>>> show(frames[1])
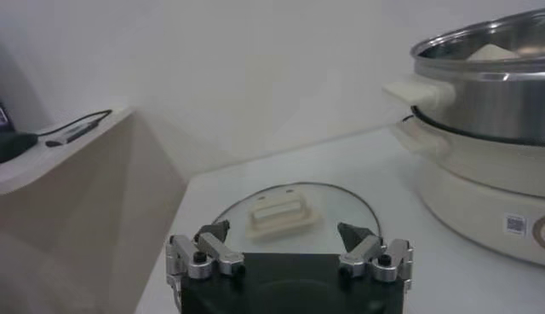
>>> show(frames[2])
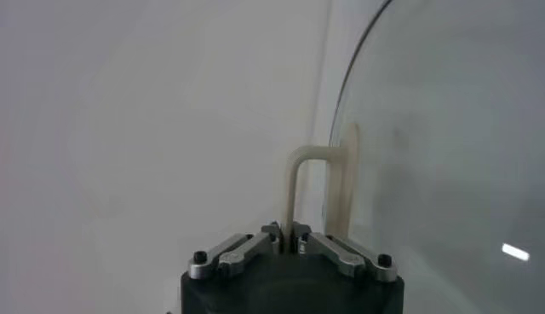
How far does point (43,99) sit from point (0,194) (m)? 0.177 m
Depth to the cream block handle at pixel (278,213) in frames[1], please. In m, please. 0.410 m
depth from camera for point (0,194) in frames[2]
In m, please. 0.453 m
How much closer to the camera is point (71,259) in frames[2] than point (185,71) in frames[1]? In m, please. 0.108 m
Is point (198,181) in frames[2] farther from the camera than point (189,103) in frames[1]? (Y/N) N
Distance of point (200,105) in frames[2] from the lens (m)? 0.449 m
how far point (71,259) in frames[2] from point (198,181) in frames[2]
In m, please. 0.267 m
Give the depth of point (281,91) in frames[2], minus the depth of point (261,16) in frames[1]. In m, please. -0.102 m
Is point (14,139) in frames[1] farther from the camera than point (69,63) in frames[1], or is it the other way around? point (69,63) in frames[1]
